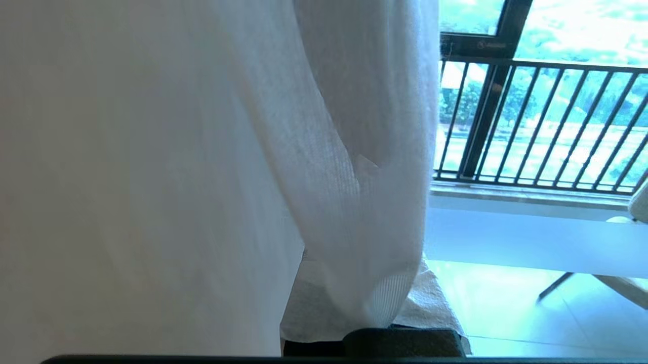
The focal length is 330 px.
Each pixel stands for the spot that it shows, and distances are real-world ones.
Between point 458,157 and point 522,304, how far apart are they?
882 millimetres

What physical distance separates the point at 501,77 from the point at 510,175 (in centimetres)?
63.8

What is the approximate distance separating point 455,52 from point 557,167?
101.0cm

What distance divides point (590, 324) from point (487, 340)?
0.551 meters

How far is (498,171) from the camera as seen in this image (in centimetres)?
206.2

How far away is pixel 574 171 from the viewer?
2.014m

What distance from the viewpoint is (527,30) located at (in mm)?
1657

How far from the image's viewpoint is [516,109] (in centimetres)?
185.9

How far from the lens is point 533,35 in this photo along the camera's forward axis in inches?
65.83

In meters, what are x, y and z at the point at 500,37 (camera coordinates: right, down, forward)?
(0.896, -0.784, 1.663)

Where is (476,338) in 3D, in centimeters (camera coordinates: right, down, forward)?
(70.4, 69.4, 152.2)

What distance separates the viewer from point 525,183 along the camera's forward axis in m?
2.078

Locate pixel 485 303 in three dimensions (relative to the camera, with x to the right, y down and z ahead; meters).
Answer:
(0.823, 0.583, 1.680)

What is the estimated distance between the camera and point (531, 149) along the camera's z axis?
1.979 meters

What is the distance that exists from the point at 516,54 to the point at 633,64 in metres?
0.633

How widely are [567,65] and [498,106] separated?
1.279 ft

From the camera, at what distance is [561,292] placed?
5.691 feet

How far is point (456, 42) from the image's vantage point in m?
1.686
